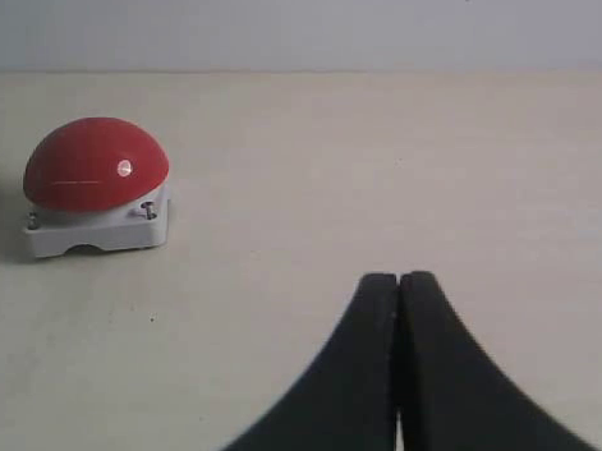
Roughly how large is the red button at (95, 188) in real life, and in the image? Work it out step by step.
True size ≈ 8.6 cm
Edges: (92, 117), (99, 250)
Size in the image = √((99 - 92)² + (250 - 117)²) = 133 px
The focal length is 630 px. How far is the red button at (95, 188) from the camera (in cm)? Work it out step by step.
Depth = focal length × true size / size in the image = 630 × 8.6 / 133 = 40.7 cm
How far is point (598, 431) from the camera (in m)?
0.313
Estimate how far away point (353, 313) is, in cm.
9.8
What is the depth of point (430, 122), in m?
0.591
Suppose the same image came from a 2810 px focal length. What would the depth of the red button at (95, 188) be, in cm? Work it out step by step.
Depth = focal length × true size / size in the image = 2810 × 8.6 / 133 = 181.7 cm
